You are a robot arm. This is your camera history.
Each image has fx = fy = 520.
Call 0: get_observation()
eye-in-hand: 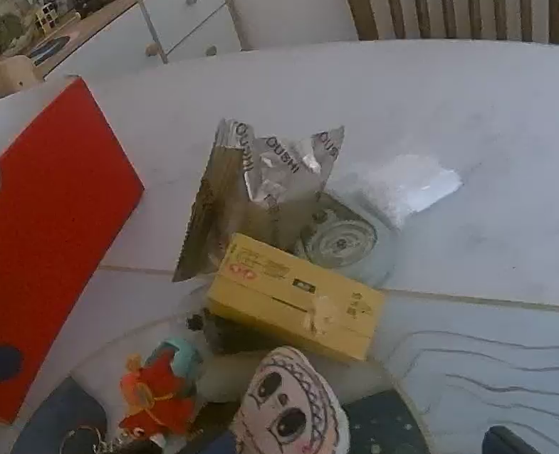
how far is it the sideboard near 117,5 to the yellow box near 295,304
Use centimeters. 92.1 centimeters.
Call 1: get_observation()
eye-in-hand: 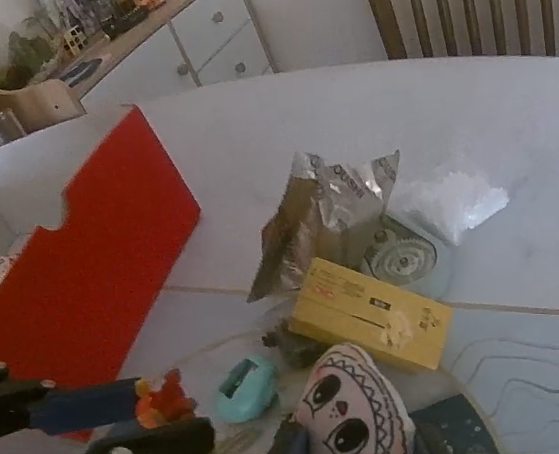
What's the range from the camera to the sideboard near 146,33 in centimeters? 93.7 centimeters.
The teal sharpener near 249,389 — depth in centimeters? 26.1 centimeters.
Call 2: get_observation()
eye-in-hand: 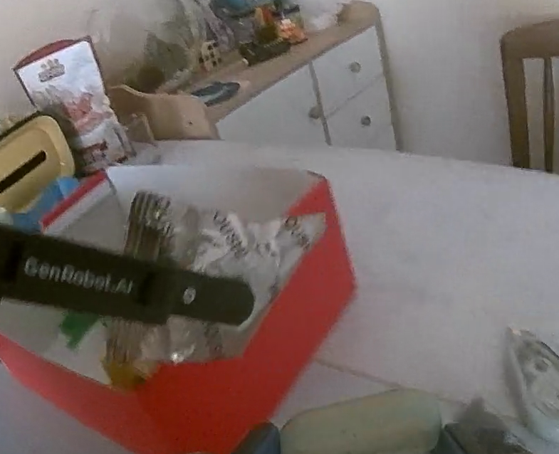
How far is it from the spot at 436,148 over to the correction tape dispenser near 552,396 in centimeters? 110.8 centimeters.
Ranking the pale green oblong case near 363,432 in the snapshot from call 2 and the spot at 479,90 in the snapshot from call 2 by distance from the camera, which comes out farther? The spot at 479,90 in the snapshot from call 2.
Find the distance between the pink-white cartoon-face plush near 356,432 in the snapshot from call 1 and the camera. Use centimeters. 12.9 centimeters.
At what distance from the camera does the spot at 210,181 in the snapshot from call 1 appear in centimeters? 46.2 centimeters.
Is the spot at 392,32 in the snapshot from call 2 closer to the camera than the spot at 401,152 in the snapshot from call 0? No.
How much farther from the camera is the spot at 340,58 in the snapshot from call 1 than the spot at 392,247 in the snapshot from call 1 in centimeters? 96.1 centimeters.
